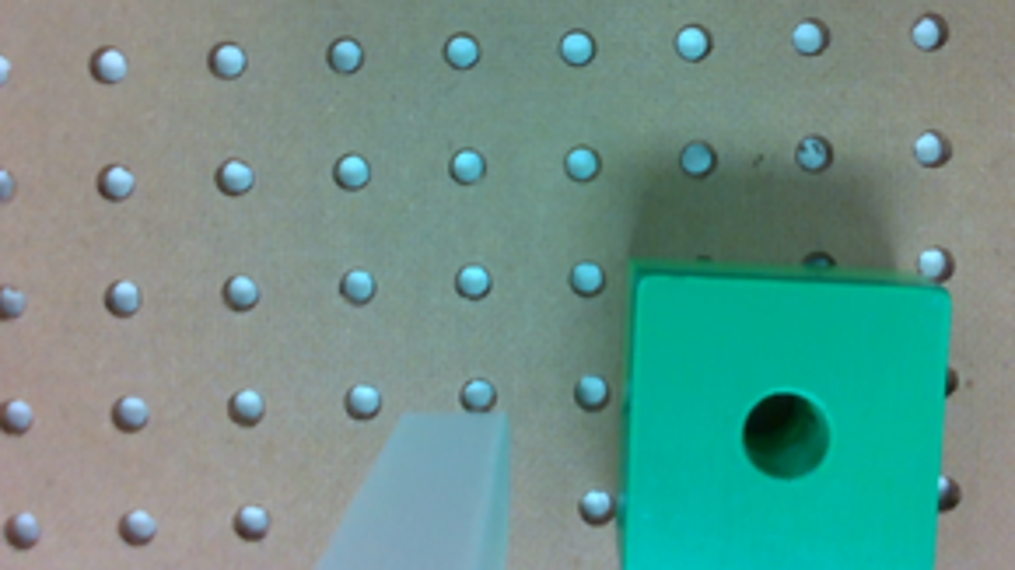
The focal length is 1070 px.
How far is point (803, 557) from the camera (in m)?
0.207
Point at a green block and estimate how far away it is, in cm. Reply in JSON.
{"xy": [782, 410], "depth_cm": 23.0}
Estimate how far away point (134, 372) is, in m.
0.236
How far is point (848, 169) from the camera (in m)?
0.234
